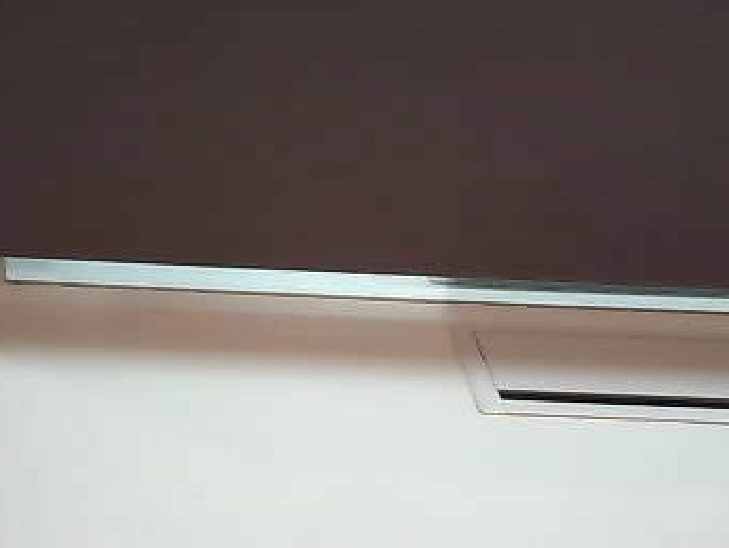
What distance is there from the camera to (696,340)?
24.61 inches

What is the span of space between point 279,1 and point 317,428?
0.238m

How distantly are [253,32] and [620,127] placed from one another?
0.222m

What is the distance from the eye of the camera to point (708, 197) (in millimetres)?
614

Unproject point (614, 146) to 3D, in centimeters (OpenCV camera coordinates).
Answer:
(14.9, -7.5, 59.5)

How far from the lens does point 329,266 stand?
2.037 feet

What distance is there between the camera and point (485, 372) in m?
0.562

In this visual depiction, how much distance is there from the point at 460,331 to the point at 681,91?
0.621 ft

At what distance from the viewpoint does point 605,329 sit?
0.634 meters

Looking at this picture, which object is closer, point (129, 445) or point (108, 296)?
point (129, 445)

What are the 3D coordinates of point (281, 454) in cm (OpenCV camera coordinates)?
(-4.0, 8.8, 45.8)

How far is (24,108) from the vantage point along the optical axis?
0.564 metres

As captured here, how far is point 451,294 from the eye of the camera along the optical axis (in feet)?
2.166

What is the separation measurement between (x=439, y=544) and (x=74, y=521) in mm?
156

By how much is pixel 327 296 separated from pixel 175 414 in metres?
0.190

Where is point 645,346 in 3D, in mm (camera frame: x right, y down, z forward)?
(176, 46, 612)

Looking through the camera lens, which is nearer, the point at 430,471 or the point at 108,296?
the point at 430,471

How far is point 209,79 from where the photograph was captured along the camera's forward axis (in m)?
0.561

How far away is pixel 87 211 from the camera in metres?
0.593

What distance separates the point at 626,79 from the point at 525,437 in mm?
223
